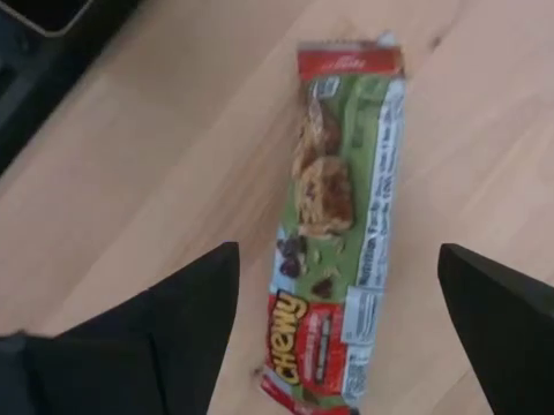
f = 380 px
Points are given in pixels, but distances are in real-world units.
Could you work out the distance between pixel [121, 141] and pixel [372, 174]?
About 92 millimeters
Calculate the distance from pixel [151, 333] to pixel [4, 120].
About 117 millimeters
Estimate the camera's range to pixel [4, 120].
About 137 millimeters
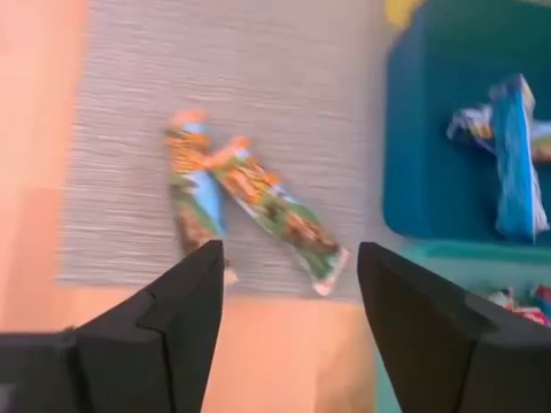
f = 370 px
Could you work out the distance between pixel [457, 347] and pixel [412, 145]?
About 226 millimeters
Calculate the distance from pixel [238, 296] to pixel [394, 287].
About 218 millimeters
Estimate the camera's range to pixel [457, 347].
About 64 millimeters
